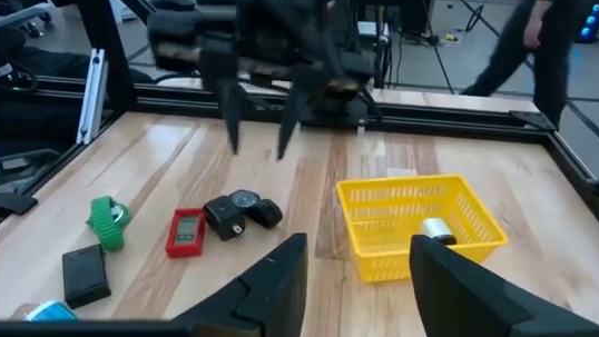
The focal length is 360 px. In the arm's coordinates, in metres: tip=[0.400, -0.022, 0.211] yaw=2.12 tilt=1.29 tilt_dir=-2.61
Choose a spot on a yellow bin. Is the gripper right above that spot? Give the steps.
Yellow bin: pixel (388, 204)
Spot straight below the gripper: below the picture
Error right in the picture ≈ 0.077 m
Error up in the picture ≈ 0.261 m
Picture right, in the arm's axes = (cos(yaw), sin(yaw)) = (cos(2.12), sin(2.12)) = (-0.522, 0.853)
Picture up, in the arm's axes = (-sin(yaw), cos(yaw)) = (-0.853, -0.522)
Move = error right · picture right + error up · picture up = 0.077 · (-0.522, 0.853) + 0.261 · (-0.853, -0.522) = (-0.263, -0.071) m
New position = tip + move = (0.400, -0.022) + (-0.263, -0.071) = (0.137, -0.093) m
Length of the move = √((-0.263)² + (-0.071)²) = 0.272 m
Lined up (within 0.02 m)? 0.272 ≥ 0.02, so no
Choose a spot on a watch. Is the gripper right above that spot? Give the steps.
Watch: pixel (108, 219)
Spot straight below the gripper: below the picture
Error right in the picture ≈ -0.227 m
Error up in the picture ≈ 0.207 m
Picture right, in the arm's axes = (cos(yaw), sin(yaw)) = (cos(2.12), sin(2.12)) = (-0.522, 0.853)
Picture up, in the arm's axes = (-sin(yaw), cos(yaw)) = (-0.853, -0.522)
Move = error right · picture right + error up · picture up = -0.227 · (-0.522, 0.853) + 0.207 · (-0.853, -0.522) = (-0.058, -0.302) m
New position = tip + move = (0.400, -0.022) + (-0.058, -0.302) = (0.342, -0.324) m
Length of the move = √((-0.058)² + (-0.302)²) = 0.308 m
Lined up (within 0.02 m)? 0.308 ≥ 0.02, so no
